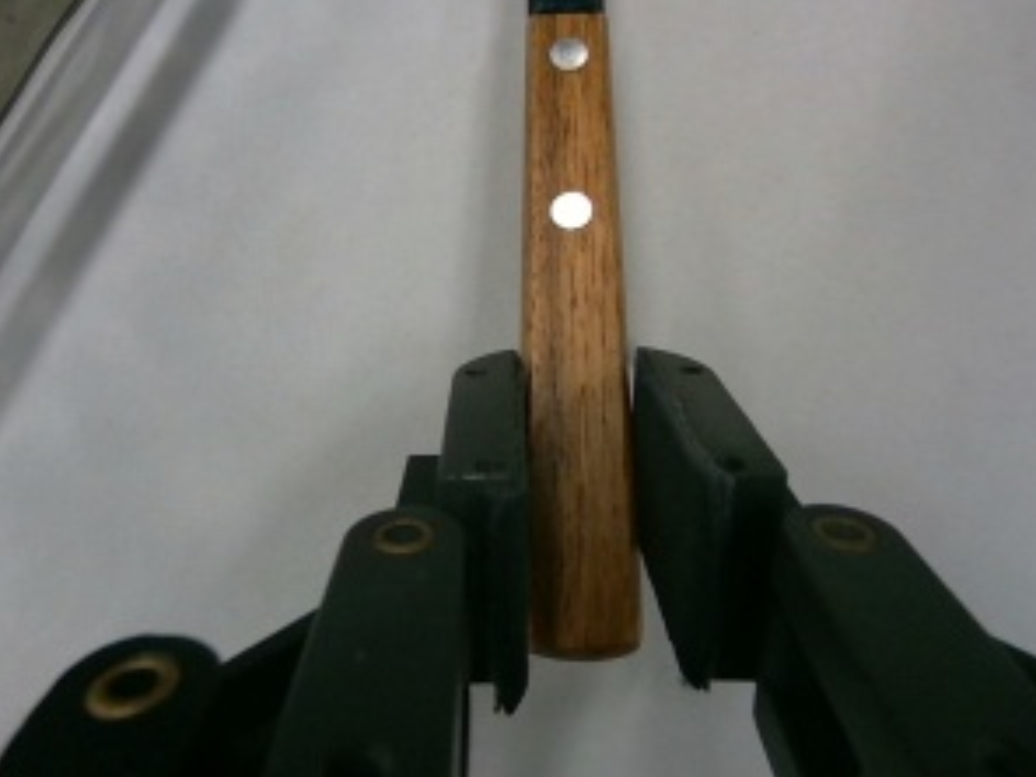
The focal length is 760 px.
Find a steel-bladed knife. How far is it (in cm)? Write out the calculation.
Pixel: (575, 292)
Edge pixels: (524, 302), (626, 298)
Size in the image = sqrt((626 - 524)^2 + (302 - 298)^2) = 102 px
Actual size: about 1.2 cm
Distance from the camera = focal length * actual size / size in the image = 760 * 1.2 / 102 = 8.9 cm
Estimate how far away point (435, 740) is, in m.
0.047
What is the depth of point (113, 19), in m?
0.135
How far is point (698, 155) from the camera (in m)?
0.133
